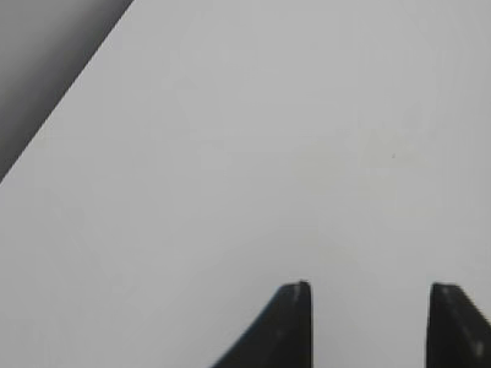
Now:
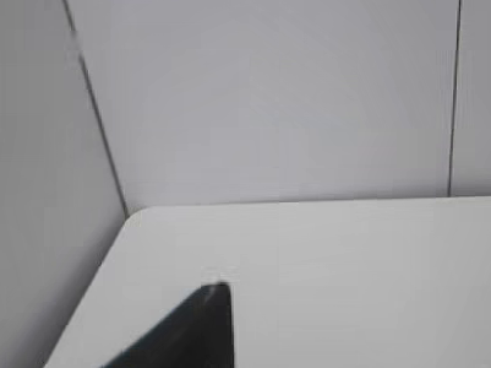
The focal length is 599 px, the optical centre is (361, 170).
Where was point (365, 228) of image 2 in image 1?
out of view
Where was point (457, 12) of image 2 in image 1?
out of view
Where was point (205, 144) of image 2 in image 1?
out of view
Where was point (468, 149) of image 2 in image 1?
out of view
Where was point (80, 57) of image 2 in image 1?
out of view
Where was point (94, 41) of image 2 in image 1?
out of view
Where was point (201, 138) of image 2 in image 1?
out of view
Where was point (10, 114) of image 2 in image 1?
out of view
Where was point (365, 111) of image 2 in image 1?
out of view
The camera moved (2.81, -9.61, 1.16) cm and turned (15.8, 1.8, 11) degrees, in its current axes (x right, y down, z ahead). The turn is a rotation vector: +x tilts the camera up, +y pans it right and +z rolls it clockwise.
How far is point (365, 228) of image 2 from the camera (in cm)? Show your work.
Match in image 1: out of view, so can't triangulate
Depth ≈ 67.3 cm
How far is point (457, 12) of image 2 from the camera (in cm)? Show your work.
Match in image 1: out of view, so can't triangulate
Depth ≈ 60.3 cm
